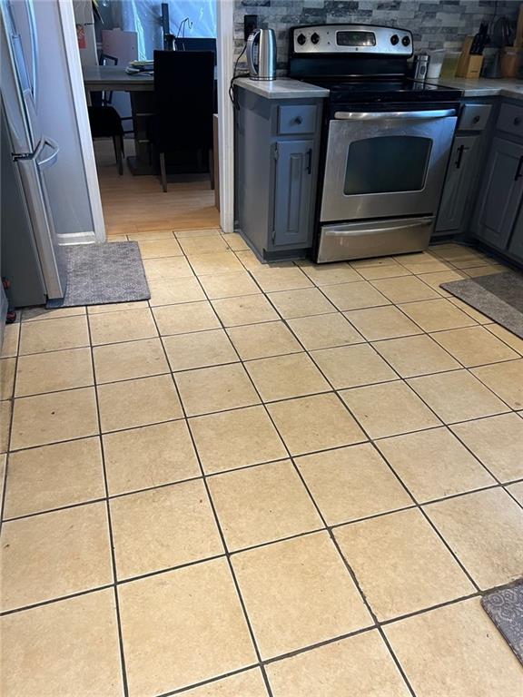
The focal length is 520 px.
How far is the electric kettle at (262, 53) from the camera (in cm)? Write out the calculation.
Opposite edges: (262, 28), (262, 80)
Actual span ≈ 26.6 cm
Span in the image = 80 - 28 = 52 px
Depth = focal length · actual span / span in the image = 520 · 26.6 / 52 = 266.0 cm
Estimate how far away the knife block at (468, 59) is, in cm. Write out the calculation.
Opposite edges: (473, 38), (464, 78)
Actual span ≈ 24.7 cm
Span in the image = √((473 - 464)² + (78 - 38)²) = 41 px
Depth = focal length · actual span / span in the image = 520 · 24.7 / 41 = 313.3 cm
